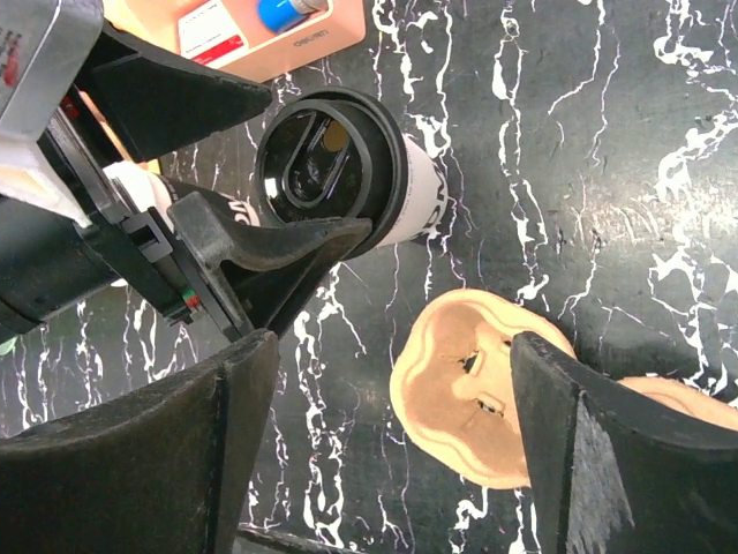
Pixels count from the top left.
what depth is the lidded cup seen at <421, 196> at
A rough figure will do. Reply in plain English.
=> Approximately 29 centimetres.
Okay, the carrier seen at <469, 403> versus the point at <24, 99>: which one's closer to the camera? Reply in plain English.
=> The point at <24, 99> is nearer the lens.
Which is farther from the spot the photo was taken from, the point at <44, 300> or the point at <529, 162>? Reply in plain English.
=> The point at <529, 162>, by depth.
So is the point at <486, 282> further from the camera than 70 centimetres, would you say? Reply YES or NO.
=> NO.
How far would I have to move to get from the lidded cup seen at <421, 196> to the point at <379, 77> in a straight line? A rough figure will do. Reply in plain English.
=> The distance is about 14 centimetres.
Is the point at <298, 425> in front of the point at <707, 356>, as seen from the camera? Reply YES or NO.
=> NO.
